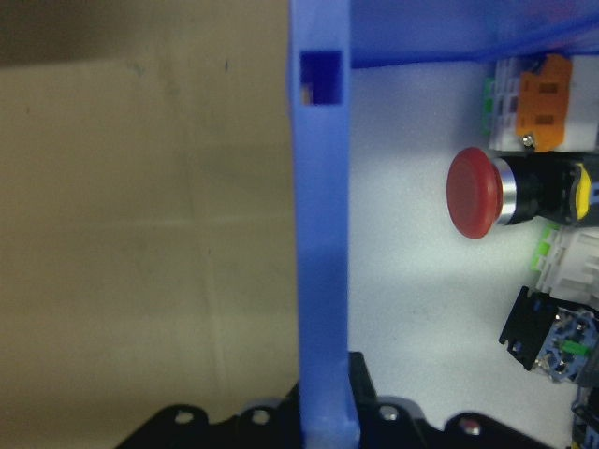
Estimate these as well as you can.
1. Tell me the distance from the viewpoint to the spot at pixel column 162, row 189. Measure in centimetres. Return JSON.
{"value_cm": 32.3}
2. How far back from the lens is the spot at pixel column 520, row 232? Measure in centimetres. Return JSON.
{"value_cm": 25.8}
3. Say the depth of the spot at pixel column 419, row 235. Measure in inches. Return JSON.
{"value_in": 10.2}
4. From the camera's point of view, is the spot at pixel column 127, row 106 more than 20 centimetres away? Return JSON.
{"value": true}
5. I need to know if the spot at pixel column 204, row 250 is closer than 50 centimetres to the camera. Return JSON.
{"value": true}
